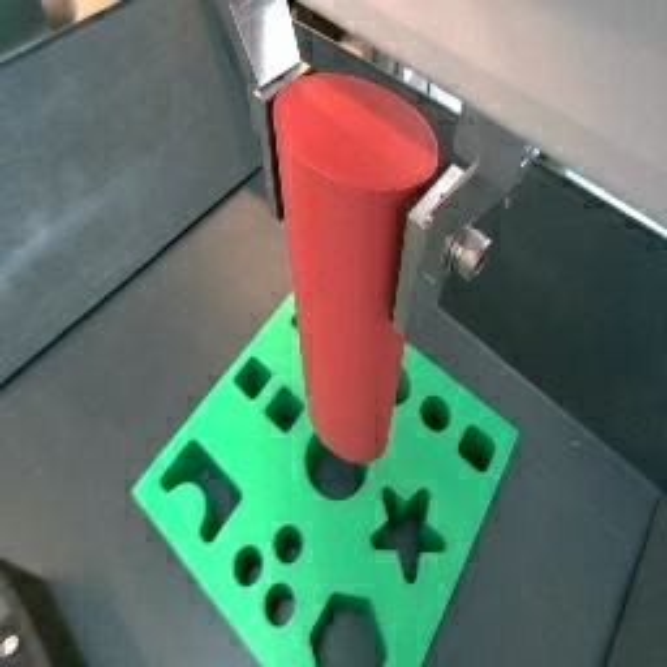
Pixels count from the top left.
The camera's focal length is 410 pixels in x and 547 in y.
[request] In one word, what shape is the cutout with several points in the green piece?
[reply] Star
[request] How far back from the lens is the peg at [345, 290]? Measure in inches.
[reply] 5.4 inches.
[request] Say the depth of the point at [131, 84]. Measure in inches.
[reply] 19.5 inches.
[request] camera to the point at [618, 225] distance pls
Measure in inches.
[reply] 11.7 inches.
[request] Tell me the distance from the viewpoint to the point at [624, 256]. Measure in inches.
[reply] 12.0 inches.
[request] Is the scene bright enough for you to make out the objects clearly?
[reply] Yes, the scene is lit well enough to see the main objects clearly.
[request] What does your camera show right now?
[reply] My gripper is holding a red cylindrical peg above a green board with variously shaped holes, which sits on a dark grey surface.
